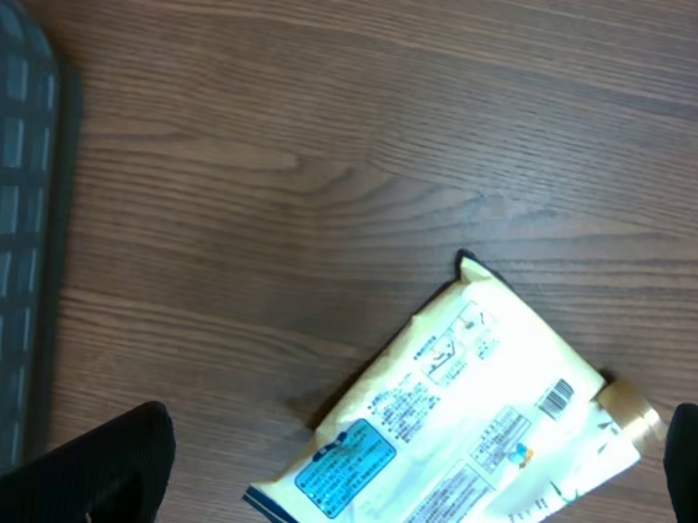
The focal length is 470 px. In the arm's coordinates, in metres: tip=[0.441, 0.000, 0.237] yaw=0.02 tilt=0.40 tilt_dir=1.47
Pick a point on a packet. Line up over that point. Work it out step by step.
Packet: at (479, 427)
Where the gripper would land: (392, 290)
Gap right in the picture: about 0.057 m
Gap up in the picture: about -0.085 m
Picture right, in the arm's axes = (cos(yaw), sin(yaw)) = (cos(0.02), sin(0.02)) = (1.000, 0.020)
Picture up, in the arm's axes = (-sin(yaw), cos(yaw)) = (-0.020, 1.000)
Move = gap right * picture right + gap up * picture up = 0.057 * (1.000, 0.020) + (-0.085) * (-0.020, 1.000) = (0.059, -0.084) m
New position = tip + move = (0.441, 0.000) + (0.059, -0.084) = (0.500, -0.084) m
Length of the move = sqrt(0.059^2 + (-0.084)^2) = 0.103 m
Lined up before moving (within 0.02 m)? 0.103 >= 0.02, so no
